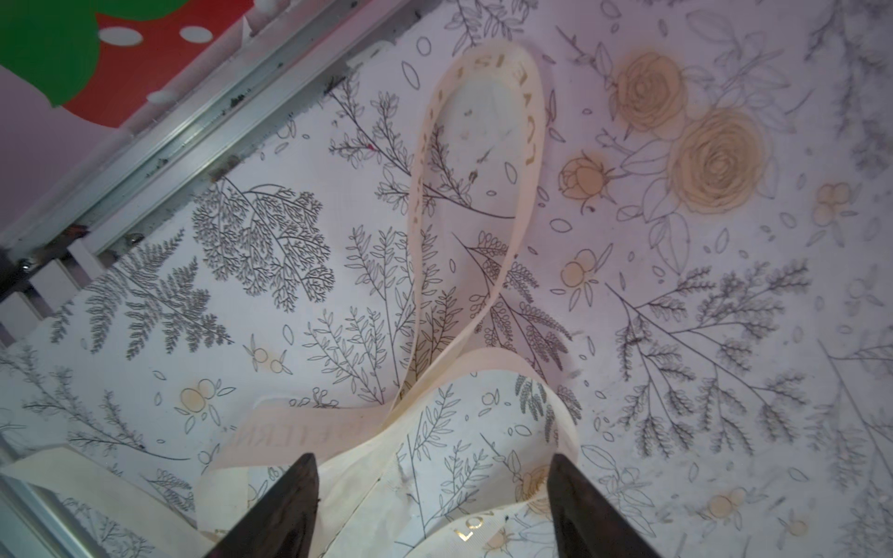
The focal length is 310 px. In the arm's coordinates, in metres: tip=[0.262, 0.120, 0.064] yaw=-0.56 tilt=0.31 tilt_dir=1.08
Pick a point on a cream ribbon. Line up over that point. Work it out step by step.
Cream ribbon: at (527, 120)
Where the gripper would land: (432, 390)
Error right in the picture ≈ 0.039 m
Error up in the picture ≈ 0.111 m
Picture right, in the arm's axes = (cos(yaw), sin(yaw)) = (cos(-0.56), sin(-0.56)) = (0.847, -0.531)
Picture up, in the arm's axes = (-sin(yaw), cos(yaw)) = (0.531, 0.847)
Move = error right × picture right + error up × picture up = 0.039 × (0.847, -0.531) + 0.111 × (0.531, 0.847) = (0.092, 0.073) m
Goal = tip + move = (0.262, 0.120) + (0.092, 0.073) = (0.354, 0.193) m
Length of the move = √(0.092² + 0.073²) = 0.117 m
Lined up already (within 0.02 m)? 0.117 ≥ 0.02, so no
